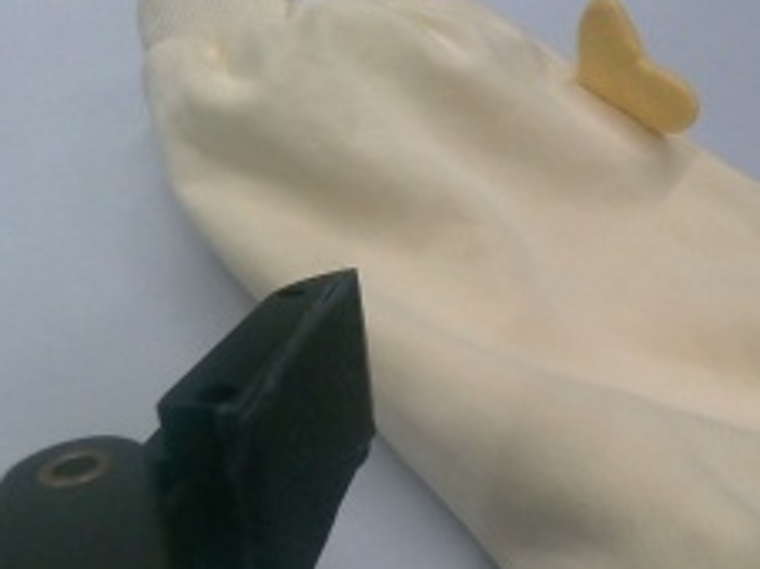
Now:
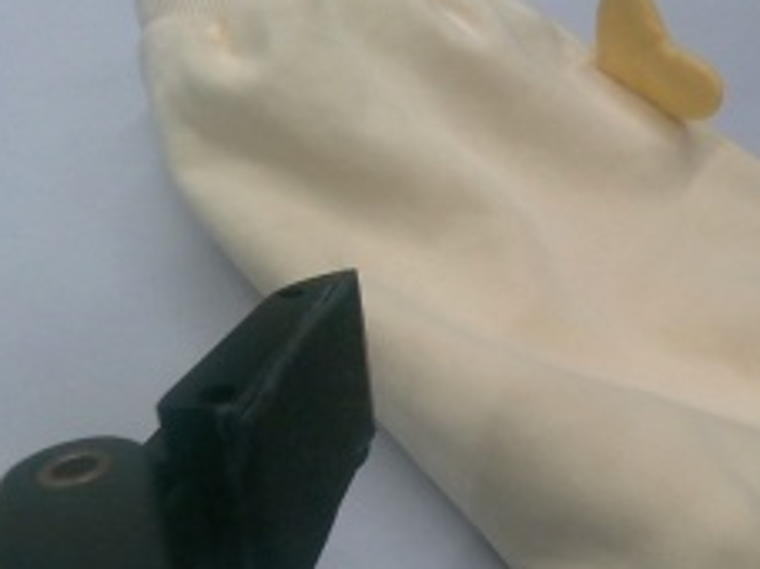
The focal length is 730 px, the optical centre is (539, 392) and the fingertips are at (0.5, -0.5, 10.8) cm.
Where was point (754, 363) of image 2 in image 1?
[732, 365]
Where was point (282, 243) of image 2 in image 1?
[278, 253]
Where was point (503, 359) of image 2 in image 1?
[486, 361]
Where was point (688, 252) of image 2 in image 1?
[664, 259]
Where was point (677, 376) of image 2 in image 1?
[654, 377]
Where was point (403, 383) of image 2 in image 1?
[391, 384]
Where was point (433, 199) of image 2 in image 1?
[422, 210]
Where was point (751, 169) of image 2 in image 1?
[728, 178]
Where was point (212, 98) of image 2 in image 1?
[211, 117]
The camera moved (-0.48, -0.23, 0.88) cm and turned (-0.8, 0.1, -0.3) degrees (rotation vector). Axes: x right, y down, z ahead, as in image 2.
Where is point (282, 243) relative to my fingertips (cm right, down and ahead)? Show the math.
Match in image 1: (278, 253)
Lens distortion: small
Corrected for the turn = (278, 253) rotated by (0.8, -0.1, 0.3) degrees = (277, 241)
Shift in x = 277 − 282 = -5 px, too small to triangulate
Depth by eye ≈ 17.7 cm
Right of the camera = (x − centre x) × depth ÷ focal length = (282 − 539) × 17.7 ÷ 730 = -6.2 cm
Down from the camera = (y − centre y) × depth ÷ focal length = (243 − 392) × 17.7 ÷ 730 = -3.6 cm
Offset = (right, down, depth) − fingertips = (-6.2, -3.6, 17.7) − (0.5, -0.5, 10.8) = (-6.7, -3.1, 6.9) cm
If I closed now, would that point be between the fingertips? no
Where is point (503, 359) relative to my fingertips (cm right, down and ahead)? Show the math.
Match in image 1: (486, 361)
Lens distortion: small
Corrected for the turn = (486, 361) rotated by (0.8, -0.1, 0.3) degrees = (485, 350)
Shift in x = 485 − 503 = -18 px
Pixels from centre = 485 − 539 = -54 px
Depth = (focal length × move right − pixels from centre × move ahead) ÷ shift = (730 × (-0.48) − (-54) × 0.88) ÷ (-18) = (-350.4 − (-47.52)) ÷ (-18) = -302.88 ÷ (-18) = 16.8 cm
Right of the camera = (x − centre x) × depth ÷ focal length = (503 − 539) × 16.8 ÷ 730 = -0.8 cm
Down from the camera = (y − centre y) × depth ÷ focal length = (359 − 392) × 16.8 ÷ 730 = -0.8 cm
Offset = (right, down, depth) − fingertips = (-0.8, -0.8, 16.8) − (0.5, -0.5, 10.8) = (-1.3, -0.3, 6.0) cm
If I closed now, would that point be between the fingertips? no
